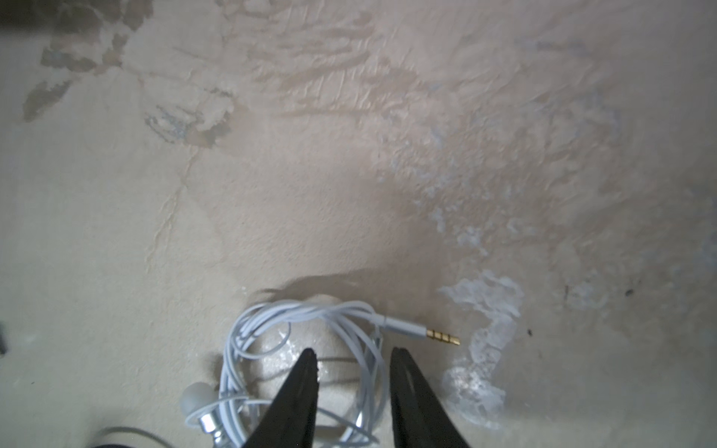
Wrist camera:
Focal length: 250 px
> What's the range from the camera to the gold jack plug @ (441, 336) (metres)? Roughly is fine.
It's about 0.11m away.
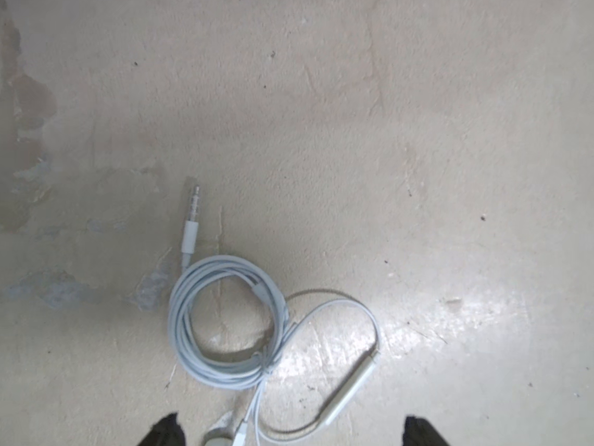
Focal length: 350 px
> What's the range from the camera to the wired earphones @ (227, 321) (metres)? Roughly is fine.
It's about 0.15m away.
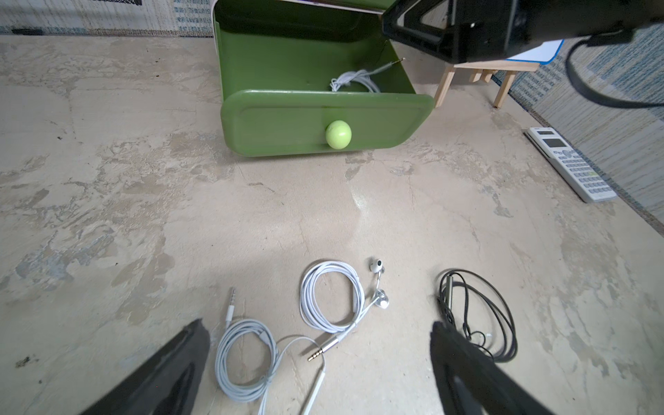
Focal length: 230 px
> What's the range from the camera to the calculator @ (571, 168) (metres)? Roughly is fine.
It's about 0.44m away.
